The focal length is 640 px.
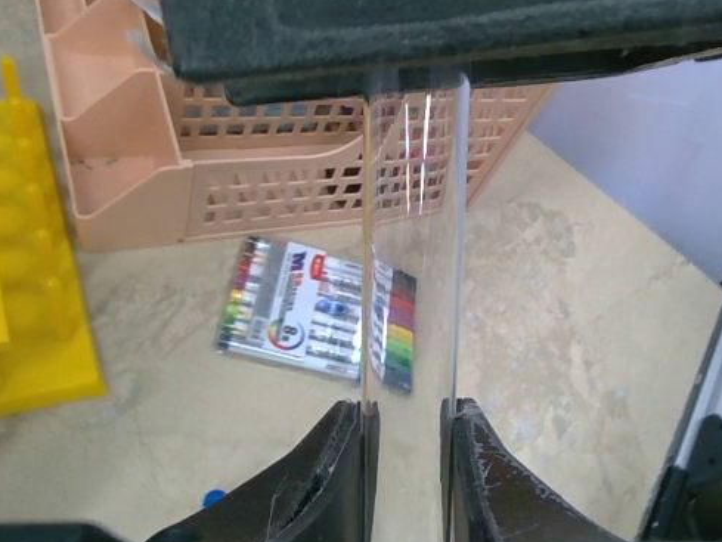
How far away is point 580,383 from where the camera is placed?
1.720 ft

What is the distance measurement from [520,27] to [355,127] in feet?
1.651

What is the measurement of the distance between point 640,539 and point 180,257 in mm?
410

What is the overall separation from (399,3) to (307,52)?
0.012 m

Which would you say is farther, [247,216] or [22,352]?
[247,216]

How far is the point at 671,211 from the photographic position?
66.3 centimetres

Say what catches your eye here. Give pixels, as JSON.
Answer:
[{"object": "clear glass test tube", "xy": [411, 242]}]

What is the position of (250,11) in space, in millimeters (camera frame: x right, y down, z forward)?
(-12, -29, 76)

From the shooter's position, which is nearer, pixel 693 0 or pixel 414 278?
pixel 693 0

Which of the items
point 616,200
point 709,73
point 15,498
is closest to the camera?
point 15,498

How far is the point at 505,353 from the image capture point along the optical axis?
0.518 m

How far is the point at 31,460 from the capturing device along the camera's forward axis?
38.8 centimetres

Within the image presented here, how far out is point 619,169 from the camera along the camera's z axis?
26.45 inches

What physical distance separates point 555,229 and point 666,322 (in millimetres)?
143

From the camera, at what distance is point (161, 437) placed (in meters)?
0.413

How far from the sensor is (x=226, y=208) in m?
0.470

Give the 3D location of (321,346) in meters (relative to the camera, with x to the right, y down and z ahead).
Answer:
(-0.027, 0.055, 0.462)

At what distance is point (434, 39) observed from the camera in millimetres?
75
